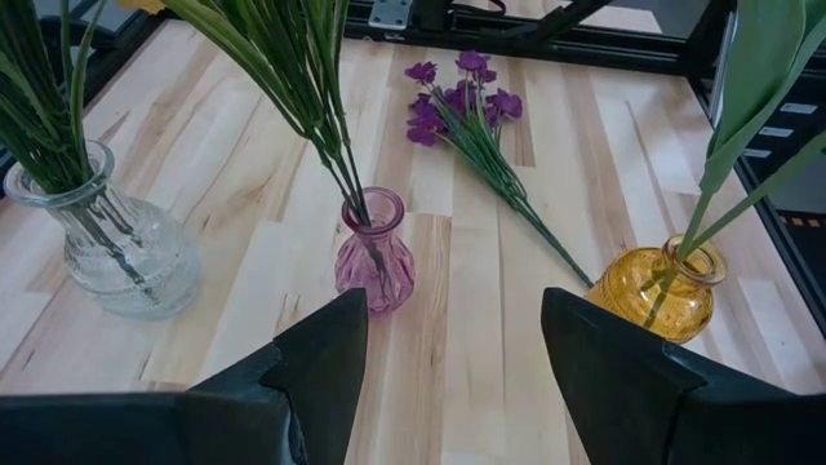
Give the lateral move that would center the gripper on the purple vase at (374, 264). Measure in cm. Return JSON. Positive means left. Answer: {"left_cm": 3.9}
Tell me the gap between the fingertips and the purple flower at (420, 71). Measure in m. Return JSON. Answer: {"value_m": 0.424}
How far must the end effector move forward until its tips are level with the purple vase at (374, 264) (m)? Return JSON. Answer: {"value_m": 0.163}
